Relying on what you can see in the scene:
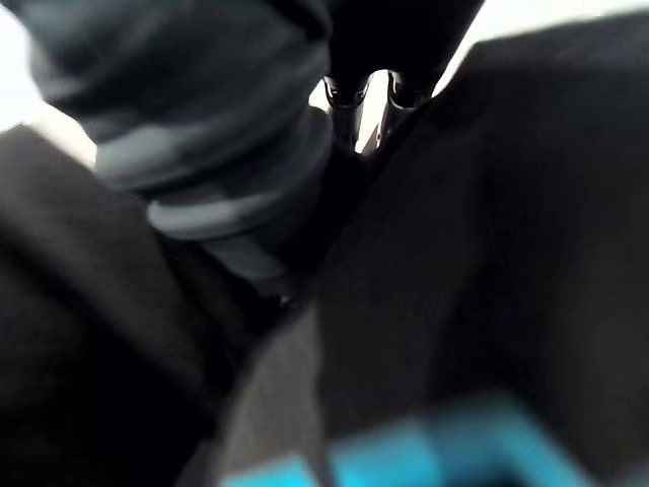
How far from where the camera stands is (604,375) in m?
0.069

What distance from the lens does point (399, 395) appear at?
8.6cm

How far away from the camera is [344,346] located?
9.6 centimetres

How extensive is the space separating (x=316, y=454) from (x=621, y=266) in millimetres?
88

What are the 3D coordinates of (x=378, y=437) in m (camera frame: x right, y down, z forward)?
(0.018, 0.046, 0.083)

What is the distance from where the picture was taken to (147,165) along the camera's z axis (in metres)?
0.082

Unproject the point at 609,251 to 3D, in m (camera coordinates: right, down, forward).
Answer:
(0.071, -0.002, 0.075)

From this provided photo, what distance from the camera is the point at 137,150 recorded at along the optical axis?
0.269 ft

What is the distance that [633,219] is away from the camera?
0.246 feet

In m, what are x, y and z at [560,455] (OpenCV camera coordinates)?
(0.053, 0.042, 0.067)

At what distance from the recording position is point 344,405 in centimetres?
9.1

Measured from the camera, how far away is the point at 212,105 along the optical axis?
7.8cm

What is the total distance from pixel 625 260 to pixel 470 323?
0.120 feet

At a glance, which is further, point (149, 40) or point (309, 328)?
point (309, 328)

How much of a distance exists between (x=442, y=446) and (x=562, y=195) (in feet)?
0.238

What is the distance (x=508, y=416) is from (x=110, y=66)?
0.109 meters

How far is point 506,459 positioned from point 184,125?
0.107 metres

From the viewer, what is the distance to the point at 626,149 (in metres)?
0.081

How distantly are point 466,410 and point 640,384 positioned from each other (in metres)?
0.034
